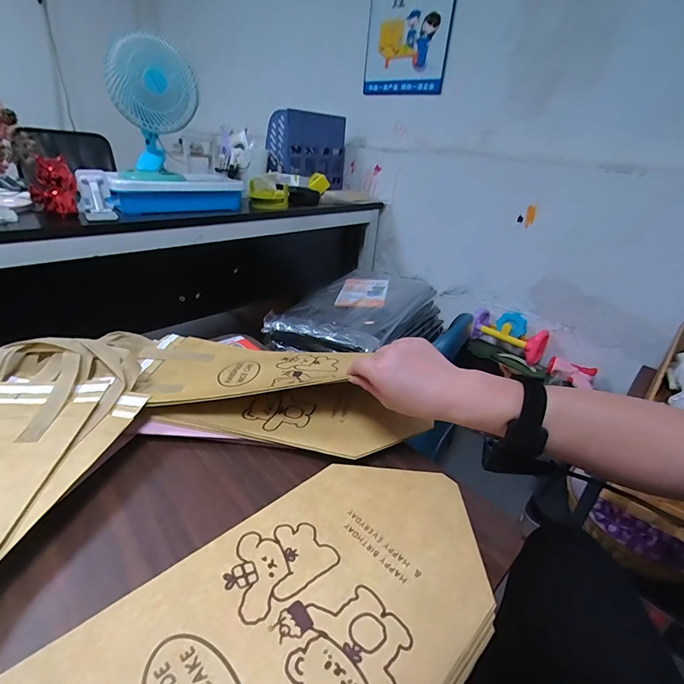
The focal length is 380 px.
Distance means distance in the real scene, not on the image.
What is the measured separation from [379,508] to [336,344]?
1.904 feet

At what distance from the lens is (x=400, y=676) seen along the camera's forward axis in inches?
10.92

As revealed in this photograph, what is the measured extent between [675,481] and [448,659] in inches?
9.60

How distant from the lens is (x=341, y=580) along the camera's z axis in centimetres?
33.4

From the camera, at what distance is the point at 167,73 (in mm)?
957

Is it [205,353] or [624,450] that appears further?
[205,353]

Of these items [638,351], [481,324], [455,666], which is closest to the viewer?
[455,666]

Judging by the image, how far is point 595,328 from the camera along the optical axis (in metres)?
1.238

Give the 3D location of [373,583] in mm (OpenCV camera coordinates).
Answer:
(28, 211, 334)

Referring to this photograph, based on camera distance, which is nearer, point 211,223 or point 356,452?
point 356,452

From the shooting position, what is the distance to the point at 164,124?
3.393 ft

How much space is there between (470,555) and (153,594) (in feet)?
0.920

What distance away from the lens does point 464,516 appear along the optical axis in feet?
1.329

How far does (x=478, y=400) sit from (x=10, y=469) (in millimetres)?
473

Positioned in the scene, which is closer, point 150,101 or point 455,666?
point 455,666

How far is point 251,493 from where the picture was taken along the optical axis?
43.5cm

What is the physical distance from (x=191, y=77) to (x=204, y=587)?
1.183m

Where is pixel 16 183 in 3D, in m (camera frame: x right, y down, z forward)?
(-0.972, -0.472, 1.142)

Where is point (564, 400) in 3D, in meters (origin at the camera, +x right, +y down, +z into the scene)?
(0.215, 0.057, 0.369)

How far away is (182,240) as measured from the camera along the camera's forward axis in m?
1.088

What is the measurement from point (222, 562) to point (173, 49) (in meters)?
1.156

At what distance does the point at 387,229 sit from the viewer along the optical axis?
5.487 feet

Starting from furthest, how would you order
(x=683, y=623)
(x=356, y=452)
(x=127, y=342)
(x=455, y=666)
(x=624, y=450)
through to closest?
(x=683, y=623)
(x=127, y=342)
(x=356, y=452)
(x=624, y=450)
(x=455, y=666)
